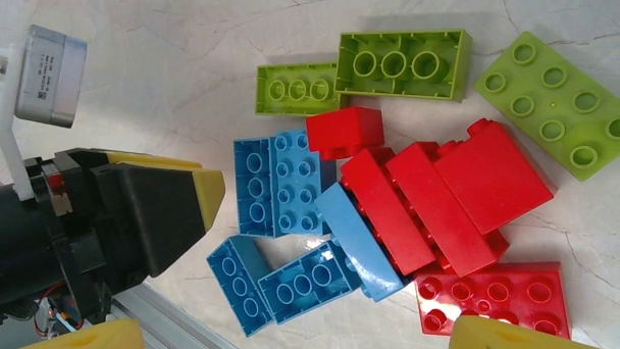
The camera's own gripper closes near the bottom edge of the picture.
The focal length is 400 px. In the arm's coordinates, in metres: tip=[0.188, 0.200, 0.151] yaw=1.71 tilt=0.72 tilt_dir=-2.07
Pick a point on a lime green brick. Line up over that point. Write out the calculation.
Lime green brick: at (290, 89)
Going straight down, the gripper lands at: (435, 250)
Error right in the image ≈ -0.093 m
Error up in the image ≈ 0.088 m
Image right, in the arm's axes = (cos(yaw), sin(yaw)) = (cos(1.71), sin(1.71)) = (-0.139, 0.990)
Image up, in the arm's axes = (-sin(yaw), cos(yaw)) = (-0.990, -0.139)
Move = error right × image right + error up × image up = -0.093 × (-0.139, 0.990) + 0.088 × (-0.990, -0.139) = (-0.074, -0.104) m
Target = tip + move = (0.188, 0.200) + (-0.074, -0.104) = (0.114, 0.096) m
Length of the move = √((-0.074)² + (-0.104)²) = 0.128 m
Lined up already (within 0.02 m)? 0.128 ≥ 0.02, so no
